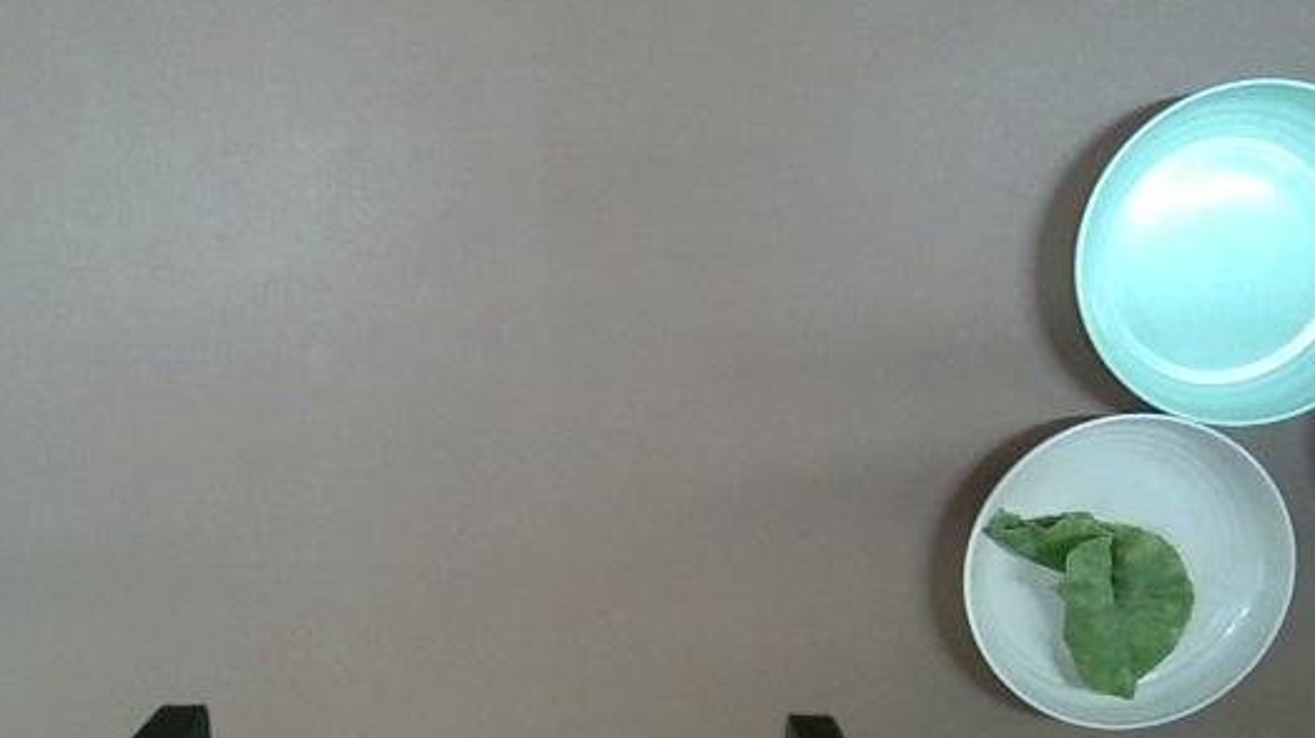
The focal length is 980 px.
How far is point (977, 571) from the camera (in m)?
0.593
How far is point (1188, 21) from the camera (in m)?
0.561
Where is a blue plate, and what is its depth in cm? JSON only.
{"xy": [1218, 222], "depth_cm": 57.0}
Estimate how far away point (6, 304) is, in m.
0.598
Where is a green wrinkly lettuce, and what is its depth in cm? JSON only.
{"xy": [1123, 586], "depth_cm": 57.6}
